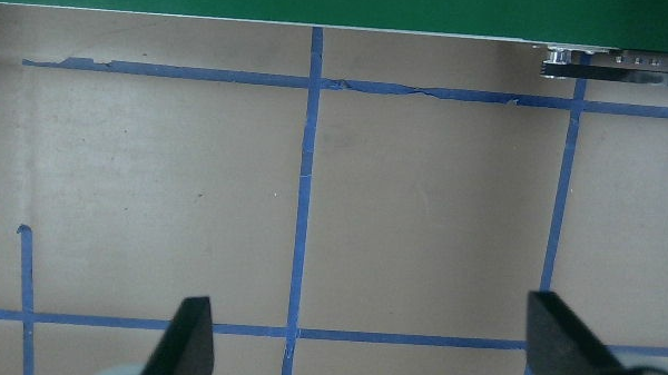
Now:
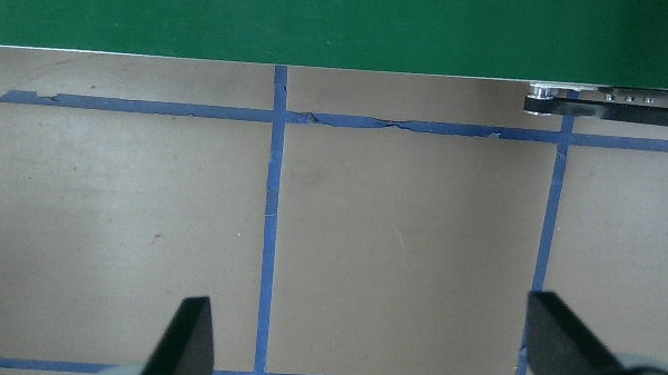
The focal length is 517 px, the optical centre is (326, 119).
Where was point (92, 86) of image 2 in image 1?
[144, 53]
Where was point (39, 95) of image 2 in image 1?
[95, 61]
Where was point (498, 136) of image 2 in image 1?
[516, 102]
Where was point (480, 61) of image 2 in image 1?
[503, 24]
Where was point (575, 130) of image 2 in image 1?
[586, 97]
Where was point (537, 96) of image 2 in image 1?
[552, 61]
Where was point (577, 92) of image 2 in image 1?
[589, 56]
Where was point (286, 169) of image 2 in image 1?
[320, 133]
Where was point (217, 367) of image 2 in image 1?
[253, 323]
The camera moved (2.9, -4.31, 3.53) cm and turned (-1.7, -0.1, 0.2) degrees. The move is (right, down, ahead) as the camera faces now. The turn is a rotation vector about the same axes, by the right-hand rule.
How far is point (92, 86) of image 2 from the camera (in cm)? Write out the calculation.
In image 1: (144, 53)
Lens distortion: small
Without the rotation = (144, 53) rotated by (1.7, 0.1, -0.2) degrees = (144, 38)
Parallax in x = 144 - 92 = 52 px
Pixels from centre = 144 - 326 = -182 px
Depth = (focal length · move right - pixels from centre · move ahead) / parallax = (517 · 2.9 - (-182) · 3.53) / 52 = (1499.3 - (-642.46)) / 52 = 2141.76 / 52 = 41.2 cm
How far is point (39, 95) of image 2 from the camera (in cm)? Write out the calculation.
In image 1: (95, 61)
Lens distortion: small
Without the rotation = (95, 61) rotated by (1.7, 0.1, -0.2) degrees = (95, 46)
Parallax in x = 95 - 39 = 56 px
Pixels from centre = 95 - 326 = -231 px
Depth = (focal length · move right - pixels from centre · move ahead) / parallax = (517 · 2.9 - (-231) · 3.53) / 56 = (1499.3 - (-815.43)) / 56 = 2314.73 / 56 = 41.3 cm
